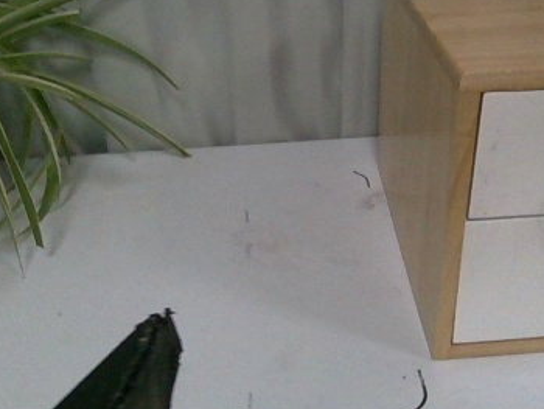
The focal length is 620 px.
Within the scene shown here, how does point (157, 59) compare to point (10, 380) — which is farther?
point (157, 59)

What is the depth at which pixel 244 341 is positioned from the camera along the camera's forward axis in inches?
17.39

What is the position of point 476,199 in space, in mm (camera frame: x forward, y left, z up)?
(335, -113, 3)

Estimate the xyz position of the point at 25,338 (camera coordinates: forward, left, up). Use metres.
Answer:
(0.458, 0.175, -0.095)

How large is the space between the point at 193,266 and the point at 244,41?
22.9 centimetres

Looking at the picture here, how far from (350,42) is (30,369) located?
39.2cm

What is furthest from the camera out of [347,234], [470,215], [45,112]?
[45,112]

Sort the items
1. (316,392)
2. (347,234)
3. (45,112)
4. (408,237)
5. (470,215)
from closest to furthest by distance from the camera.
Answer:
(470,215) → (316,392) → (408,237) → (347,234) → (45,112)

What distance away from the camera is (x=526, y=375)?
395mm

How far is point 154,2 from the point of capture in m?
0.576

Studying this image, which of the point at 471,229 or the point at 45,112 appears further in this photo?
the point at 45,112

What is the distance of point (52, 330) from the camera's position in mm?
464

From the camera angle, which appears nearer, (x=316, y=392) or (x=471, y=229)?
(x=471, y=229)

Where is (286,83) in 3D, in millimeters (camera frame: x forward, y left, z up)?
(628, -15, 124)

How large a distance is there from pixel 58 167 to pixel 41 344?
18.2cm

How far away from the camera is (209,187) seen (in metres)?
0.609

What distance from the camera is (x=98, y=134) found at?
0.660m

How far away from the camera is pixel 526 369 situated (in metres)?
0.400

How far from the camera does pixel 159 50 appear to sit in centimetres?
60.4

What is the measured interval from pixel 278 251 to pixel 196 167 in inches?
6.52

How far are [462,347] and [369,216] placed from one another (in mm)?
172

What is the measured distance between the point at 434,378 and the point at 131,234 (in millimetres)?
288

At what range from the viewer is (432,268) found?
15.30 inches
